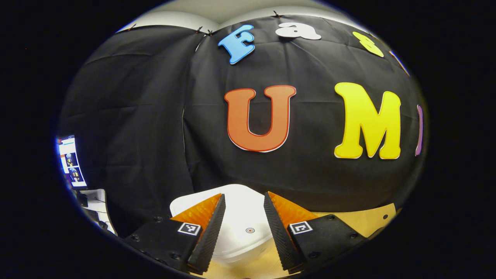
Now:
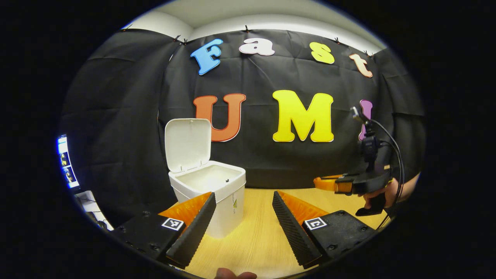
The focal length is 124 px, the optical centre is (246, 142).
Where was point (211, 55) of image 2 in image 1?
[243, 41]
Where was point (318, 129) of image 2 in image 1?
[389, 141]
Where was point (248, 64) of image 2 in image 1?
[292, 48]
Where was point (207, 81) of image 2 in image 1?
[240, 72]
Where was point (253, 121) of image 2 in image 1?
[309, 125]
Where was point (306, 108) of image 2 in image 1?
[377, 111]
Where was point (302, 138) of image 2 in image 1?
[370, 154]
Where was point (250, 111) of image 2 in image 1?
[303, 111]
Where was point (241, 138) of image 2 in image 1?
[290, 150]
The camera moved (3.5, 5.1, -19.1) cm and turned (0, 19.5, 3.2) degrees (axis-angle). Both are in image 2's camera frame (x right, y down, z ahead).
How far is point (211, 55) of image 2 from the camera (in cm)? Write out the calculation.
Match in image 1: (243, 41)
Lens distortion: too large to triangulate
Depth ≈ 61.8 cm
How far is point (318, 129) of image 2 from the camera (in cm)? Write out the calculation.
Match in image 1: (389, 141)
Lens distortion: too large to triangulate
Depth ≈ 55.3 cm
